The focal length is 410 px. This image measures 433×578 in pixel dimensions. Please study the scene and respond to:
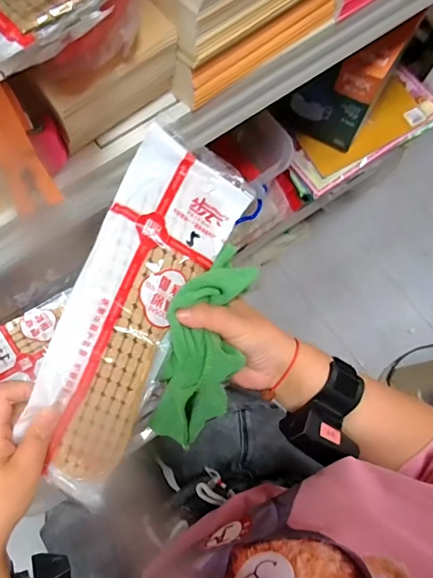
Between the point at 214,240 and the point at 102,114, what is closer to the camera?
the point at 214,240

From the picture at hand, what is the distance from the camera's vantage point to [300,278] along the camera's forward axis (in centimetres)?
114.4

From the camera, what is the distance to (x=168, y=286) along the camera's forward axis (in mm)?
360

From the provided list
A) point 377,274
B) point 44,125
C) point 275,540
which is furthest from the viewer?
point 377,274

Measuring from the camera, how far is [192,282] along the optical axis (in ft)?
1.162

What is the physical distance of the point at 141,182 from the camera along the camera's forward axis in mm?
351

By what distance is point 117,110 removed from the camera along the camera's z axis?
0.434 meters

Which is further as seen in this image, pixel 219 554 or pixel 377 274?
pixel 377 274

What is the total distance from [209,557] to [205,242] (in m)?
0.255

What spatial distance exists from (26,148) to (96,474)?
277 mm

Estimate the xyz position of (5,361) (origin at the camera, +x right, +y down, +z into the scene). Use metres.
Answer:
(-0.270, 0.091, 0.486)

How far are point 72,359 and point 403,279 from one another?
3.279 ft

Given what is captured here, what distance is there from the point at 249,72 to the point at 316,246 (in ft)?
2.231

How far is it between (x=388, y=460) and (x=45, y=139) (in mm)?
429

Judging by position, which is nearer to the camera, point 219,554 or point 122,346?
point 219,554

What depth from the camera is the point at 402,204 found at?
1191 mm

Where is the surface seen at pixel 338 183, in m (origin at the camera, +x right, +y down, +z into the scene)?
(0.219, -0.184, 0.872)

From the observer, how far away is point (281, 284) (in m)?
1.101

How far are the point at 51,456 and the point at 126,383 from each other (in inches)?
3.53

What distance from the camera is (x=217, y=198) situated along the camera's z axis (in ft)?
1.245

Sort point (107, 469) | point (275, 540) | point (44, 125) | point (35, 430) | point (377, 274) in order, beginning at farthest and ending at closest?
1. point (377, 274)
2. point (44, 125)
3. point (107, 469)
4. point (35, 430)
5. point (275, 540)

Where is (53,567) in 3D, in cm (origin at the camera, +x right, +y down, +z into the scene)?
(-13.0, 22.3, 27.9)

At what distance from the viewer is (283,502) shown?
307 mm
